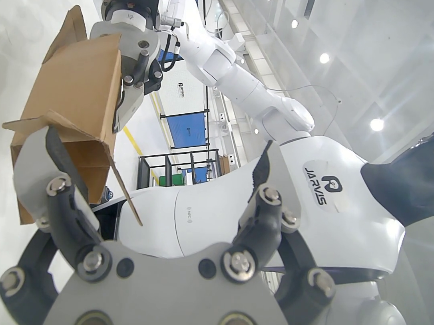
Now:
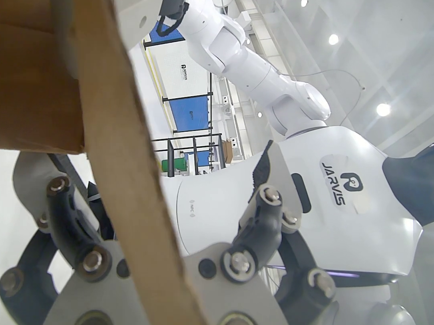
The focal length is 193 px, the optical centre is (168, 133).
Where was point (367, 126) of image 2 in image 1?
[363, 141]
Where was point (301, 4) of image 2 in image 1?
[292, 26]
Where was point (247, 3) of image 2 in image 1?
[240, 26]
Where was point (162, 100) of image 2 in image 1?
[160, 116]
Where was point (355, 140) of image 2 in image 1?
[336, 148]
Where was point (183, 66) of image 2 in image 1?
[180, 84]
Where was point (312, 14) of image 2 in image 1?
[303, 35]
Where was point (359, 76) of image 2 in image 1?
[351, 92]
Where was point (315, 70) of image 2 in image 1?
[307, 87]
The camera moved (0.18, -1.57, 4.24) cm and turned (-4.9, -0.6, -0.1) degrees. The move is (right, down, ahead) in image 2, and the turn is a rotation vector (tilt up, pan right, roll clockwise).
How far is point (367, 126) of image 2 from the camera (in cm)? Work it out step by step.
In image 1: (363, 141)
Lens distortion: too large to triangulate
Depth by eye ≈ 337.5 cm
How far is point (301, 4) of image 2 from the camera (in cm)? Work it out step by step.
In image 1: (292, 26)
Lens distortion: too large to triangulate
Depth by eye ≈ 421.5 cm
